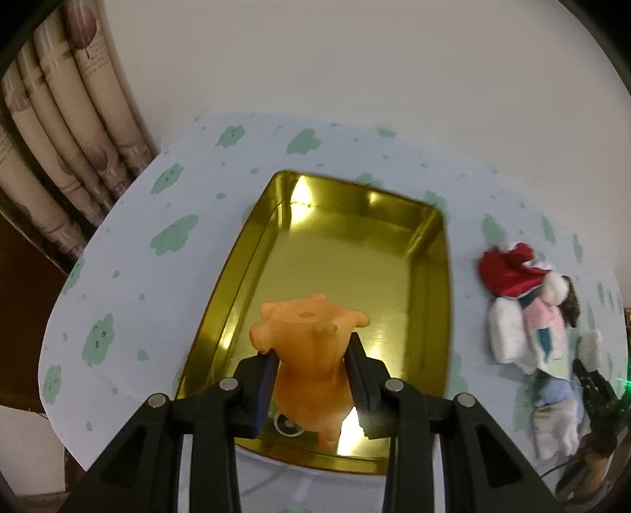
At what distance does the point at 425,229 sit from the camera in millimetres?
240

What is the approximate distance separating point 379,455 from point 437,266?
176 mm

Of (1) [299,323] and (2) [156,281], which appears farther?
(2) [156,281]

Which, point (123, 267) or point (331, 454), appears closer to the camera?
point (331, 454)

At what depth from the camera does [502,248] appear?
229 mm

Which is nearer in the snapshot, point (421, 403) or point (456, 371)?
point (421, 403)

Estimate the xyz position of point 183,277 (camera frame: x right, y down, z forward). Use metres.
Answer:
(-0.136, 0.020, 0.223)

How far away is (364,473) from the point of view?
0.104 meters

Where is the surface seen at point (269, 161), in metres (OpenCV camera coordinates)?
(-0.063, -0.133, 0.317)

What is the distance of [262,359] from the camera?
0.289 ft

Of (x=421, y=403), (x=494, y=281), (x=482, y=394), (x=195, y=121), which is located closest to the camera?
(x=421, y=403)

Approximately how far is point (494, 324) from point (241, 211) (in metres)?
0.306

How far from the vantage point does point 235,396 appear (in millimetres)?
67

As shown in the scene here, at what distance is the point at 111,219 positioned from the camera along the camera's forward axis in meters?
0.261

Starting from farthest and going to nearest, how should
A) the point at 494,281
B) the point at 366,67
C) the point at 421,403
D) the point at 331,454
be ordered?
the point at 366,67
the point at 494,281
the point at 331,454
the point at 421,403

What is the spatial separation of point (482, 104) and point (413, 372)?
0.393 m

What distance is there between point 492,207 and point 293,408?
0.380 m

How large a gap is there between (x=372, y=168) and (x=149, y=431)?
1.140 ft

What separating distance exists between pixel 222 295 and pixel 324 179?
0.472 ft

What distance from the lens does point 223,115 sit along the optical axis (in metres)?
0.395

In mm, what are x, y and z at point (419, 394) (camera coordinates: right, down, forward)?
(35, 45, 65)

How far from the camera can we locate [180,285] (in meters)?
0.217

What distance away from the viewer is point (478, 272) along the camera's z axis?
0.242 meters
